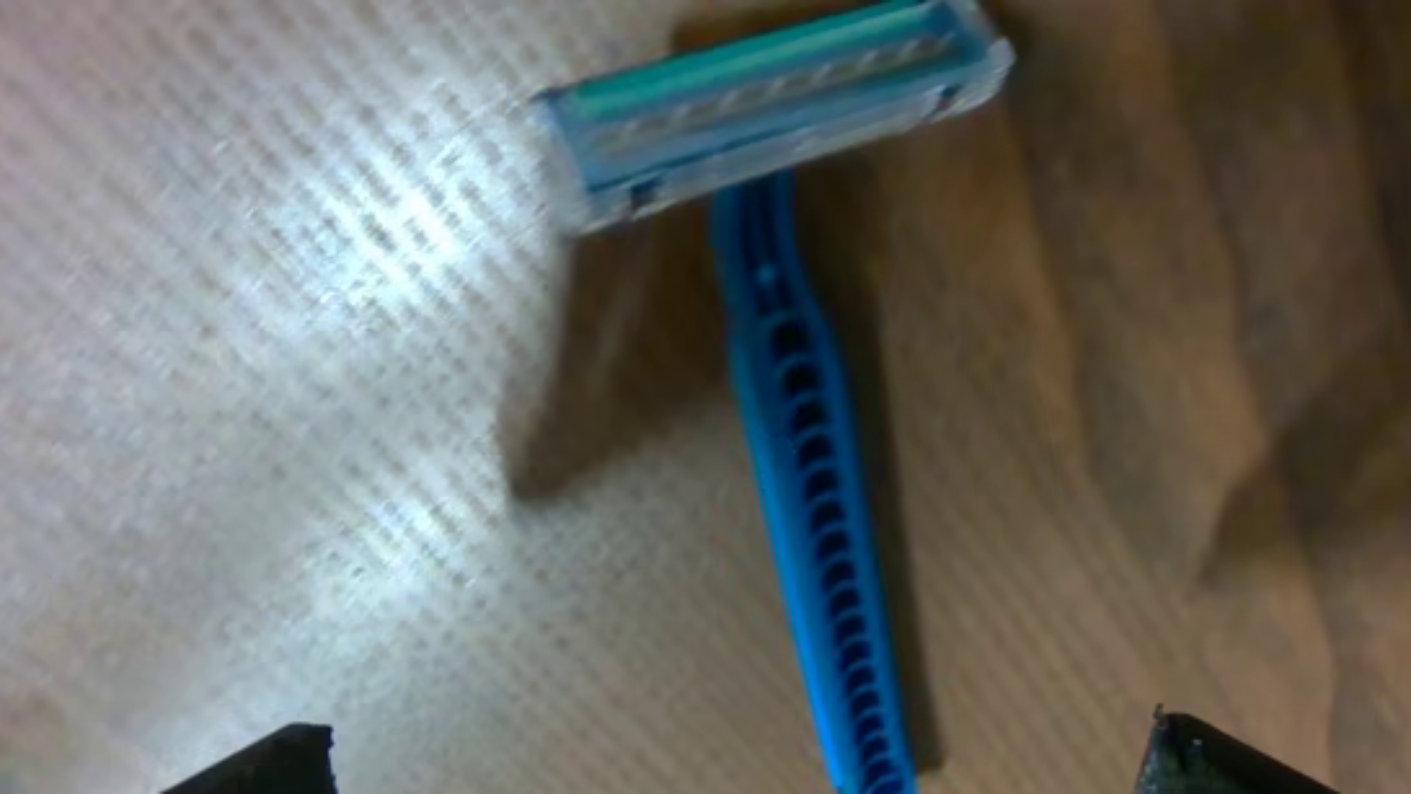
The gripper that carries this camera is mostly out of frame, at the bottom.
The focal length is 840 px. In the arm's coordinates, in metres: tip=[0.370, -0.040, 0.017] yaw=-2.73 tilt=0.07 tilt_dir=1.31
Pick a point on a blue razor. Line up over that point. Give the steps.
Blue razor: at (688, 128)
Where the gripper would land: (723, 601)
Gap right in the picture ≈ -0.003 m
Gap up in the picture ≈ 0.066 m
Picture right, in the arm's axes = (cos(yaw), sin(yaw)) = (cos(-2.73), sin(-2.73)) = (-0.916, -0.400)
Picture up, in the arm's axes = (-sin(yaw), cos(yaw)) = (0.400, -0.916)
Move = gap right · picture right + gap up · picture up = -0.003 · (-0.916, -0.400) + 0.066 · (0.400, -0.916) = (0.029, -0.059) m
Target = tip + move = (0.370, -0.040) + (0.029, -0.059) = (0.399, -0.099) m
Length of the move = √(0.029² + (-0.059)²) = 0.066 m
Lined up before moving (within 0.02 m)? 0.066 ≥ 0.02, so no
